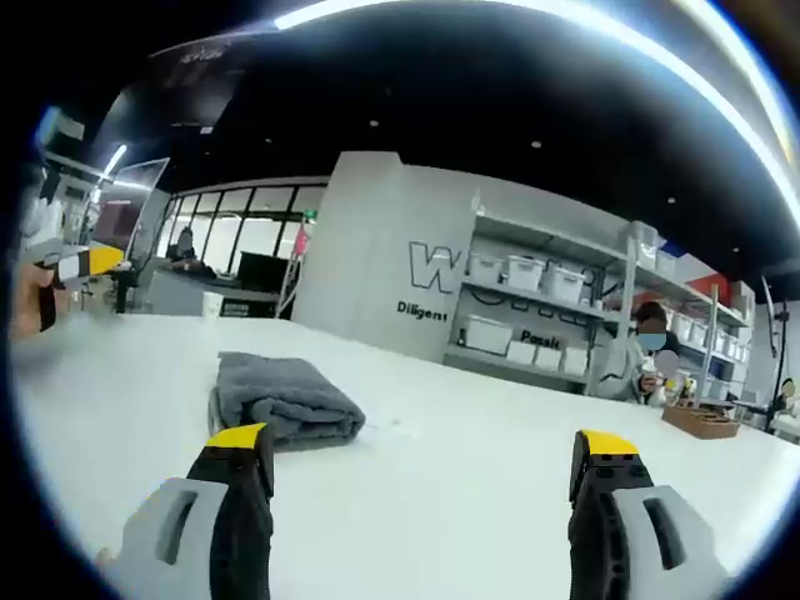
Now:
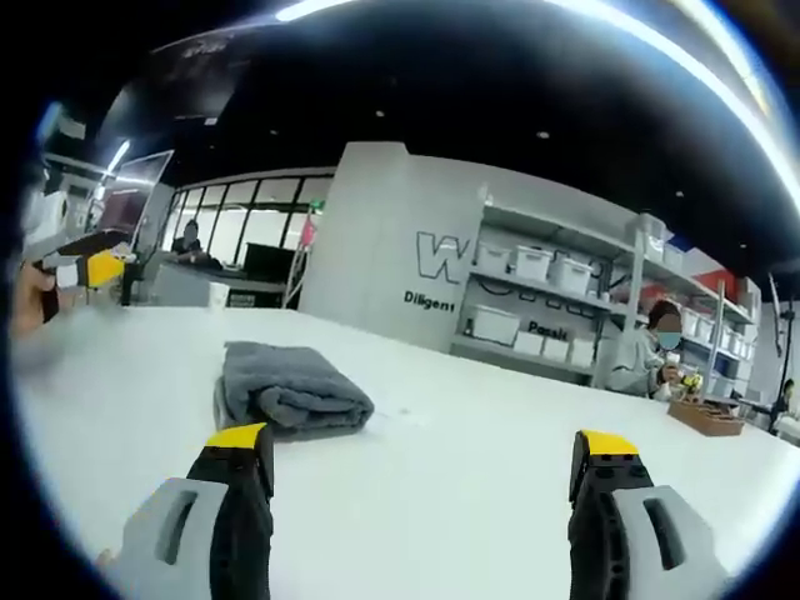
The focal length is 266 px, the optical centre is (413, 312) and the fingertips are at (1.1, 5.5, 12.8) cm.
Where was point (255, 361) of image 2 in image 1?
[248, 373]
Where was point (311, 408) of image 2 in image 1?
[303, 419]
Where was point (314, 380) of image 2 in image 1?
[305, 392]
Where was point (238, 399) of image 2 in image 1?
[232, 410]
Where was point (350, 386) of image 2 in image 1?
[341, 398]
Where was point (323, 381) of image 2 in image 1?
[314, 393]
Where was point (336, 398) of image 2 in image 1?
[327, 409]
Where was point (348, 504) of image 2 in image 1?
[341, 511]
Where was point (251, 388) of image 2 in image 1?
[244, 400]
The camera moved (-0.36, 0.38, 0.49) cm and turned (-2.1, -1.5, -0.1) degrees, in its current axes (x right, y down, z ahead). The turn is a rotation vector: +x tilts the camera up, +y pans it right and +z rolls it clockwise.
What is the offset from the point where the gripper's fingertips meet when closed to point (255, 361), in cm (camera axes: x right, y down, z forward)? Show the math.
In image 1: (248, 373)
Lens distortion: too large to triangulate
Depth by eye ≈ 27.9 cm
Right of the camera ≈ -19.4 cm
Down from the camera ≈ 6.1 cm
From the fingertips = (right, down, depth) − fingertips = (-19.4, 6.1, 27.9) − (1.1, 5.5, 12.8) = (-20.5, 0.6, 15.1) cm
Between the fingers? no
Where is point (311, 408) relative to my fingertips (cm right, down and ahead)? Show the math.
In image 1: (303, 419)
Lens distortion: too large to triangulate
Depth by eye ≈ 24.4 cm
Right of the camera ≈ -10.4 cm
Down from the camera ≈ 9.8 cm
From the fingertips = (right, down, depth) − fingertips = (-10.4, 9.8, 24.4) − (1.1, 5.5, 12.8) = (-11.5, 4.3, 11.6) cm
Between the fingers? no
